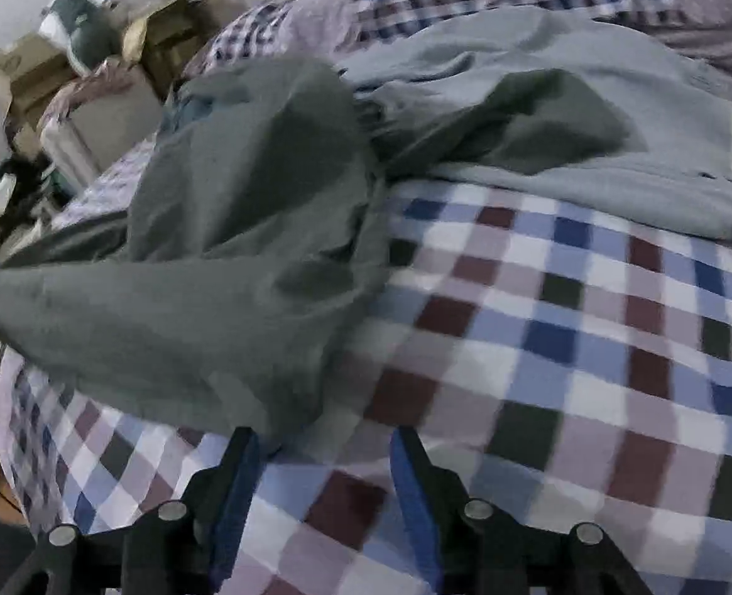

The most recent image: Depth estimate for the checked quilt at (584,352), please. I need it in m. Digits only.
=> 0.143
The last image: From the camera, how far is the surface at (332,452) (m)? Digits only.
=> 0.139
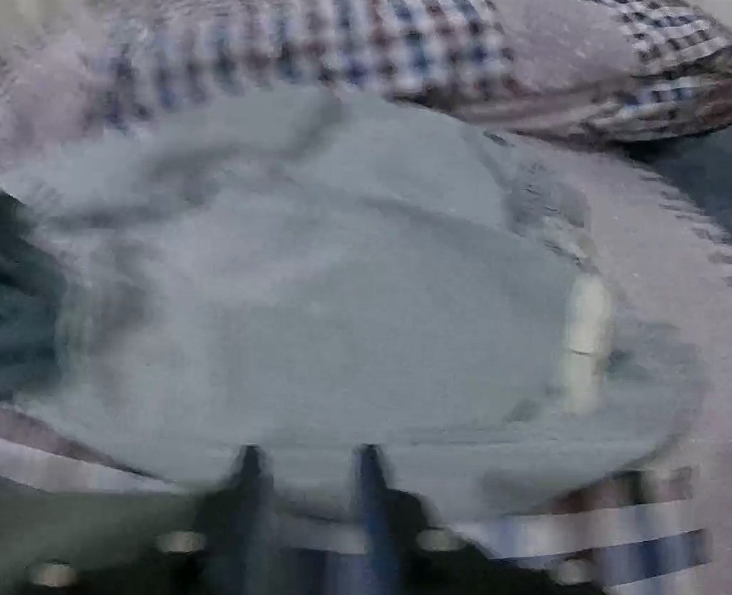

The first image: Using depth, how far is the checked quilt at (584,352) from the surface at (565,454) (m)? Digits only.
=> 0.049
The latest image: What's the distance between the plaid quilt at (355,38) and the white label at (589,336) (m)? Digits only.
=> 0.515
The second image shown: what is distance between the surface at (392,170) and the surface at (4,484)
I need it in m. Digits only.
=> 0.403
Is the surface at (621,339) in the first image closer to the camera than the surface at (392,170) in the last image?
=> yes
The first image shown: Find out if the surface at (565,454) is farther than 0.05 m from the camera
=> yes
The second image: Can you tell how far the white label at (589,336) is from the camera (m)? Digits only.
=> 0.255
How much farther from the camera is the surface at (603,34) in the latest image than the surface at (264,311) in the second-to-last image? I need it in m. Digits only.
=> 0.377
